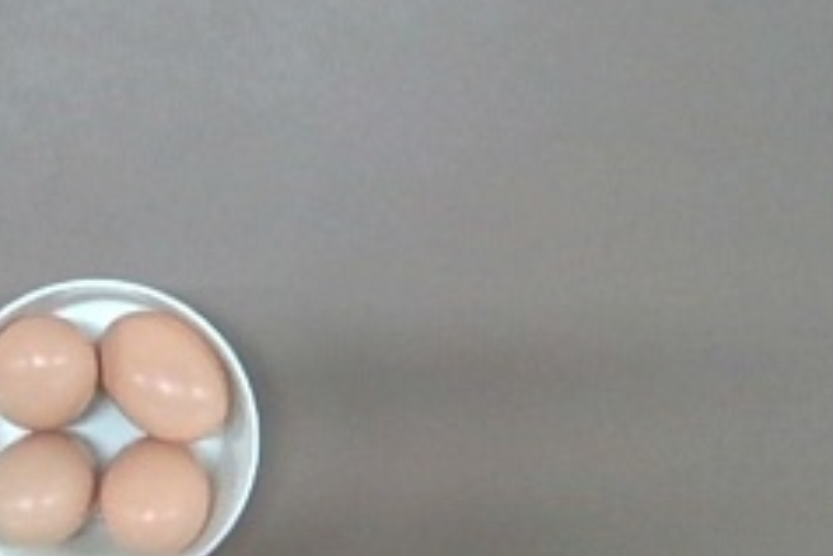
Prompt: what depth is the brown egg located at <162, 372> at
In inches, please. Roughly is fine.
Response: It's roughly 20 inches from the lens.

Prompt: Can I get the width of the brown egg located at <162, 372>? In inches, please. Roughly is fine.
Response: 2 inches wide.

